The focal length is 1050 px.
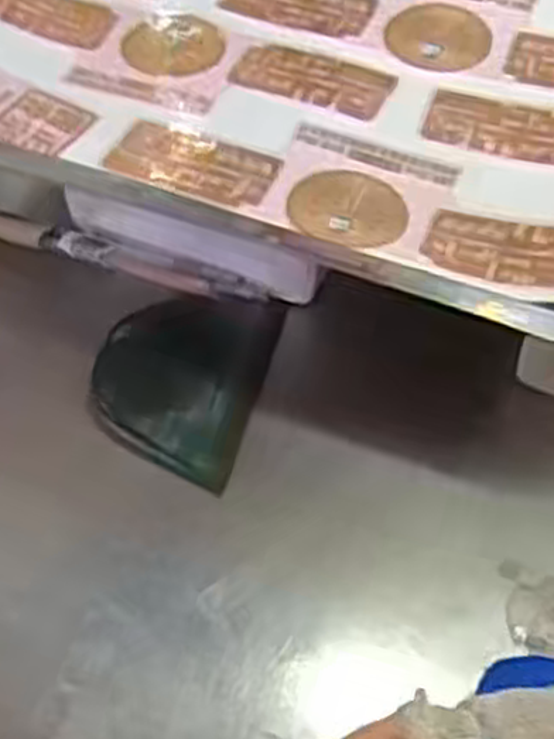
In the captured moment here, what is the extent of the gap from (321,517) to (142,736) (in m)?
0.095

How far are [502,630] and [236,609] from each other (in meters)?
0.083

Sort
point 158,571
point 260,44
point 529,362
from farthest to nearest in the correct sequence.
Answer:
point 260,44 → point 529,362 → point 158,571

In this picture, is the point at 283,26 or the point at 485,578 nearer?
the point at 485,578

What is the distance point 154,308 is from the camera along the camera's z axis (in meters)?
0.397

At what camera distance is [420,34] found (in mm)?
422

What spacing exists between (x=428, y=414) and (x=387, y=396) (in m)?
0.016

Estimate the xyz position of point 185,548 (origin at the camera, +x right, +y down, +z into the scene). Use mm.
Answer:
(-30, 59, 340)

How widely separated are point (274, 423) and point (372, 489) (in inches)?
1.67

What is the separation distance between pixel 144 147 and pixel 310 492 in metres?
0.138

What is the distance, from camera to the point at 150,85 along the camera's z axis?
0.407 meters

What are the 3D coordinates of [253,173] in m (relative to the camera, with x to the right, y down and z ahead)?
(-0.008, -0.068, 0.374)

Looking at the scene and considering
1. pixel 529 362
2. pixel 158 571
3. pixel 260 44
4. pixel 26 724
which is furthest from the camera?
pixel 260 44

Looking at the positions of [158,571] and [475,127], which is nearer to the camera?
[158,571]

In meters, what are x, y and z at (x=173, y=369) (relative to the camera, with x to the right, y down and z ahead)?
(-0.037, 0.000, 0.375)

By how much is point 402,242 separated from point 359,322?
5.1cm

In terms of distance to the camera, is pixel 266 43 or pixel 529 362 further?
pixel 266 43

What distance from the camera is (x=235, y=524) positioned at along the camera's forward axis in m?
0.346

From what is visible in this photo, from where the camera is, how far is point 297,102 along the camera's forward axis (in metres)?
0.399

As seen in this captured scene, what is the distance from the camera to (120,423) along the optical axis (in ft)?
1.185

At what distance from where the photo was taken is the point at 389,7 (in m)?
0.431

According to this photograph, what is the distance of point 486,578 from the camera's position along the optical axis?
33.5 centimetres

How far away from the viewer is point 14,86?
40.1cm
